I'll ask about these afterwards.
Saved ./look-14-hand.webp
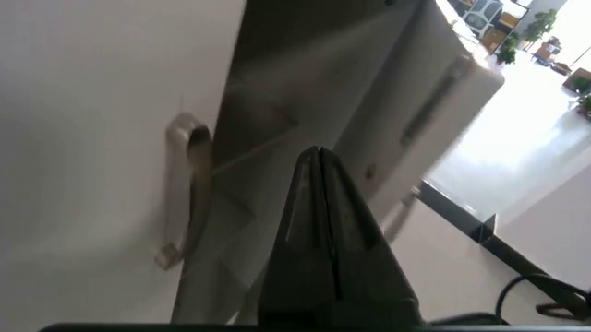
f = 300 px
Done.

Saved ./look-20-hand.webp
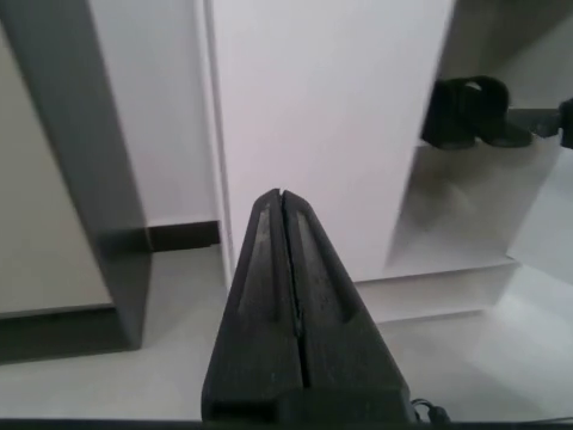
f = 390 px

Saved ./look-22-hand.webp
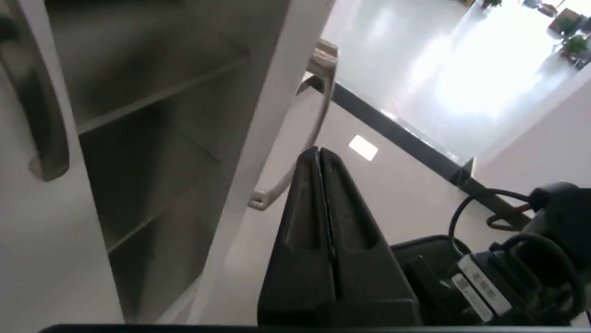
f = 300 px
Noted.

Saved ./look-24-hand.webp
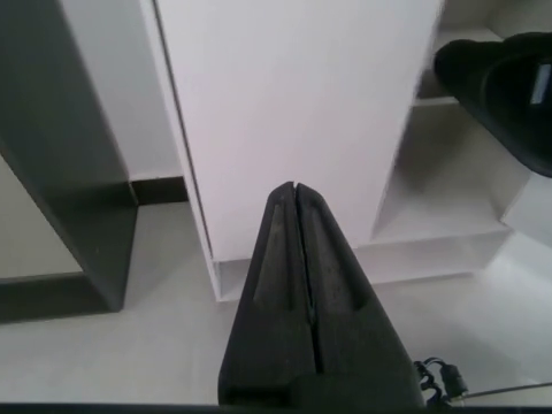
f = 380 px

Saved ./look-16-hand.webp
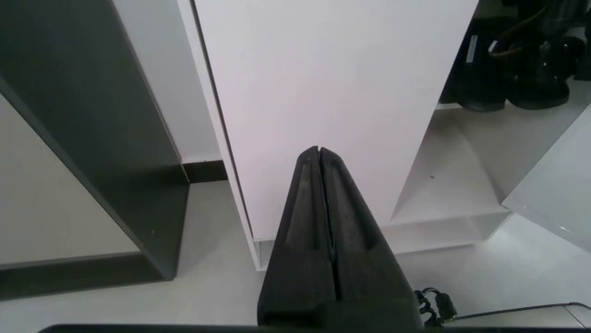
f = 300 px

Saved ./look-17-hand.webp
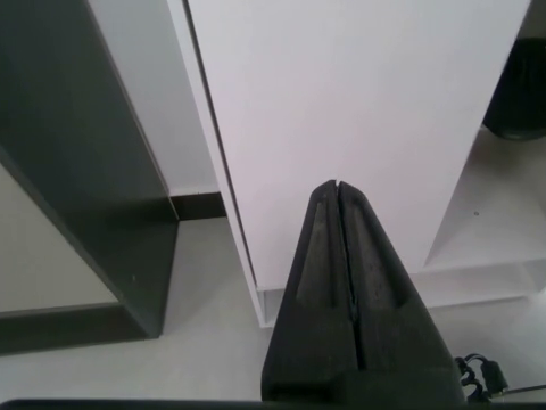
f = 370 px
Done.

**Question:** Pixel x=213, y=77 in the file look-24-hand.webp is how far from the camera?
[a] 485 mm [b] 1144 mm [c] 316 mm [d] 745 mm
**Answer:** [c]

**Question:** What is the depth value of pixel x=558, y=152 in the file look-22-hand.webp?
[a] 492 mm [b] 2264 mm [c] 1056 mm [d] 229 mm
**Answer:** [c]

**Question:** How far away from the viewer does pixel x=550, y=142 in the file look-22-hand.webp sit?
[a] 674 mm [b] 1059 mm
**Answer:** [b]

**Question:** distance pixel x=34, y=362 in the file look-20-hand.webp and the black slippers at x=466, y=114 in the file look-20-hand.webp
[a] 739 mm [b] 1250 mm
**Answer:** [a]

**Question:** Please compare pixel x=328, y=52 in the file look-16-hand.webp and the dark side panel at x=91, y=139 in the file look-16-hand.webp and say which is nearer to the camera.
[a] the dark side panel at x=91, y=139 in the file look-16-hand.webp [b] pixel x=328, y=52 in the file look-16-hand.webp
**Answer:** [b]

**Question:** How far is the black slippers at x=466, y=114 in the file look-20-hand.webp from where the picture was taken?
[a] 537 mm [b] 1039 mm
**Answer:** [a]

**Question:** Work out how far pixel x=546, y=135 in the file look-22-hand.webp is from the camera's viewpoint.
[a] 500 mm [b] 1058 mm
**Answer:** [b]

